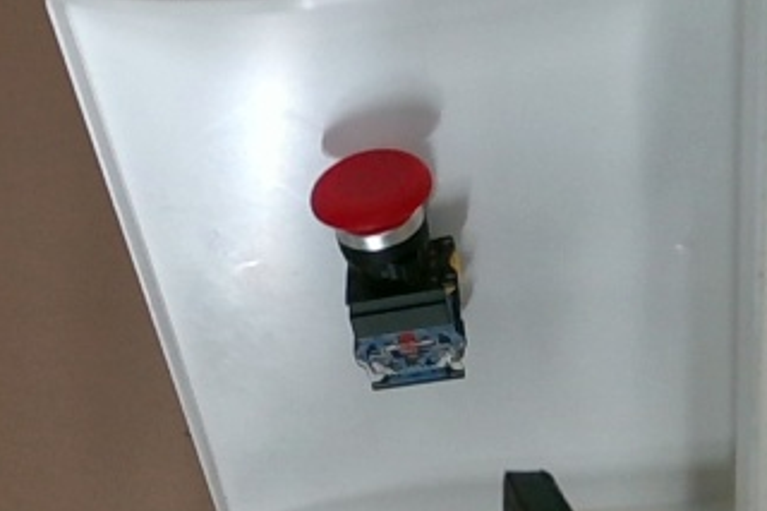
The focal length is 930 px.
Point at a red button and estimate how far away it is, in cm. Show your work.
Location: (372, 190)
Opposite edges: (312, 207), (433, 177)
Span in the image = √((433 − 312)² + (207 − 177)²) = 125 px
True span ≈ 3.9 cm
Distance = focal length × true span / span in the image = 930 × 3.9 / 125 = 29.0 cm
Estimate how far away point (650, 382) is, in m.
0.340
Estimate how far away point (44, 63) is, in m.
0.458
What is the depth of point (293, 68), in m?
0.294
